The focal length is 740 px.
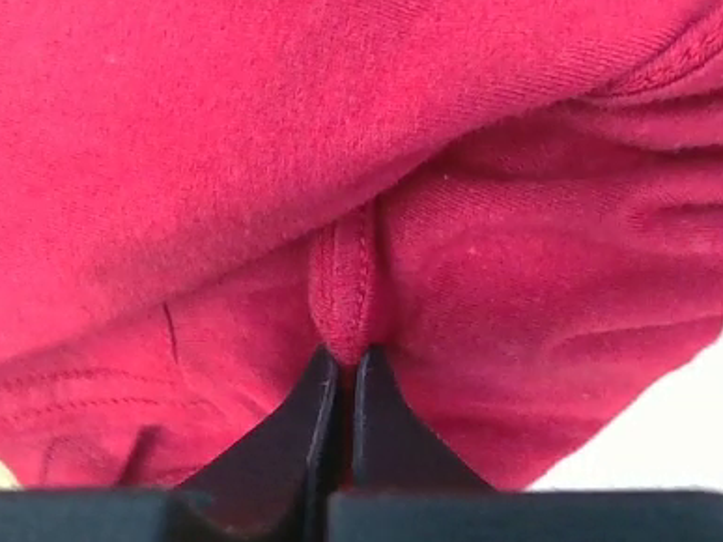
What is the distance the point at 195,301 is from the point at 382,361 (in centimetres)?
4.1

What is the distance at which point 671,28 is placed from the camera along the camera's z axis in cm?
9.5

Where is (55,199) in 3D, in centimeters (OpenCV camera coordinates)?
(-5.2, -1.2, 12.6)

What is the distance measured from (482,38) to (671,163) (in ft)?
0.122

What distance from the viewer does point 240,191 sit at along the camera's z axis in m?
0.116

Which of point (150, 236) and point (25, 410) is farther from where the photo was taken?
point (25, 410)

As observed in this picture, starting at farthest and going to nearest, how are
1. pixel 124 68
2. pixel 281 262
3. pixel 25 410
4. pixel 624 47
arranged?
pixel 25 410
pixel 281 262
pixel 124 68
pixel 624 47

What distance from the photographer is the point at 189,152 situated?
0.383ft

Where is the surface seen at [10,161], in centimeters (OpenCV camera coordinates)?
(-6.1, -1.9, 12.8)

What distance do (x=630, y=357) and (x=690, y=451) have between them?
46mm

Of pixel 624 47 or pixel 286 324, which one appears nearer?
pixel 624 47

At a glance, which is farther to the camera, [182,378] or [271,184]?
[182,378]

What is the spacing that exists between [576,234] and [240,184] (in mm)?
56

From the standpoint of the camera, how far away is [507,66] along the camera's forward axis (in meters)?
0.102

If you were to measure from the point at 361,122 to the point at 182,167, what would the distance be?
1.20 inches

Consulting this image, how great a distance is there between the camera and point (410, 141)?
108 millimetres

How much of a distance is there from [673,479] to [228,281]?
113 mm

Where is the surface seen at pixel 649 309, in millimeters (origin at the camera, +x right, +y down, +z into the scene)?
(49, 7, 124)

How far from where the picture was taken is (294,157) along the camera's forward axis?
112 mm

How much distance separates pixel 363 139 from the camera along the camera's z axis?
0.358ft

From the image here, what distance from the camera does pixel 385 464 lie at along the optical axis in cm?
8.7

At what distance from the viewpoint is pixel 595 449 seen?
0.171m

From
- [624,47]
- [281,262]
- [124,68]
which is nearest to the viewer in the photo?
[624,47]
